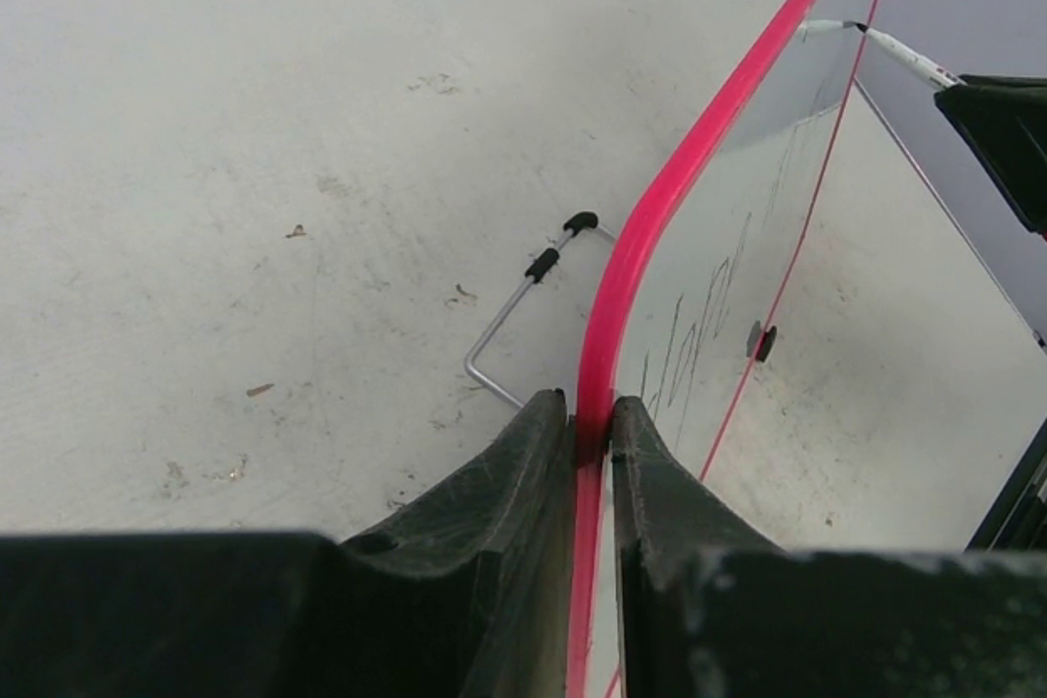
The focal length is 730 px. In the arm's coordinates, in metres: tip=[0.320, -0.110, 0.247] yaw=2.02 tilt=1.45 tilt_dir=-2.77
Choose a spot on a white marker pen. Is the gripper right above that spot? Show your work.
White marker pen: at (923, 66)
Where the gripper would land: (328, 594)
Offset right in the picture ≈ 0.187 m
Offset up in the picture ≈ 0.235 m
Picture right, in the arm's axes = (cos(yaw), sin(yaw)) = (cos(2.02), sin(2.02)) = (-0.434, 0.901)
Picture up, in the arm's axes = (-sin(yaw), cos(yaw)) = (-0.901, -0.434)
Move = offset right * picture right + offset up * picture up = 0.187 * (-0.434, 0.901) + 0.235 * (-0.901, -0.434) = (-0.293, 0.066) m
New position = tip + move = (0.320, -0.110) + (-0.293, 0.066) = (0.027, -0.044) m
Length of the move = sqrt((-0.293)^2 + 0.066^2) = 0.300 m
Lined up (within 0.02 m)? 0.300 >= 0.02, so no
